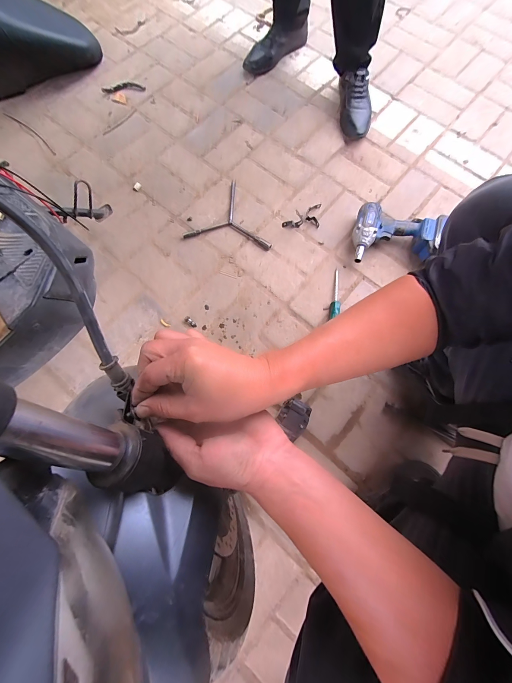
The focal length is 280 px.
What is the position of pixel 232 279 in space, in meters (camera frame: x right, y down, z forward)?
(-0.063, -0.161, 0.731)

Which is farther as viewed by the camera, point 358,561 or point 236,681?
point 236,681

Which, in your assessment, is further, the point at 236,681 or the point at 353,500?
the point at 236,681

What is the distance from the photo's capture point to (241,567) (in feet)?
1.430

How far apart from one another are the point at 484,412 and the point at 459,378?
60 millimetres

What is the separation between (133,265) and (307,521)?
2.359ft

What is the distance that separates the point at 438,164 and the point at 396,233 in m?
0.337

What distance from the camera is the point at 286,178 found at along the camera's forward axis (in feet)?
2.716

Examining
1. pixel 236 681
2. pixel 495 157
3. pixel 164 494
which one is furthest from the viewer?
pixel 495 157

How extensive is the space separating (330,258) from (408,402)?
15.83 inches

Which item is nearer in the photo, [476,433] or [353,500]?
[353,500]

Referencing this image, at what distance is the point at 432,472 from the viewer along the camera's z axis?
54.8cm

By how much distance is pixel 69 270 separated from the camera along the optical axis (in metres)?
0.228

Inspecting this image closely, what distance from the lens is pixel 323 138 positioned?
2.875 ft

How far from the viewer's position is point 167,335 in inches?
10.64

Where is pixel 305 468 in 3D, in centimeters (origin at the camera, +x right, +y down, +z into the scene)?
(4.3, 11.0, 24.3)

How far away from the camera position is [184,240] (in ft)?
2.485

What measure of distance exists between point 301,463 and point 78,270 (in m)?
0.423

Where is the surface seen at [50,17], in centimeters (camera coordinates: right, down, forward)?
(-61.6, -96.8, 83.6)

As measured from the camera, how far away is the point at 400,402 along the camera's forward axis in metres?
0.620

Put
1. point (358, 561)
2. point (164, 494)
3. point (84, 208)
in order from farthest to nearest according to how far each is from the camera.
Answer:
point (84, 208) → point (164, 494) → point (358, 561)

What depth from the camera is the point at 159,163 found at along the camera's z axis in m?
0.838

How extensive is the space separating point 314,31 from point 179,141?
0.729 meters
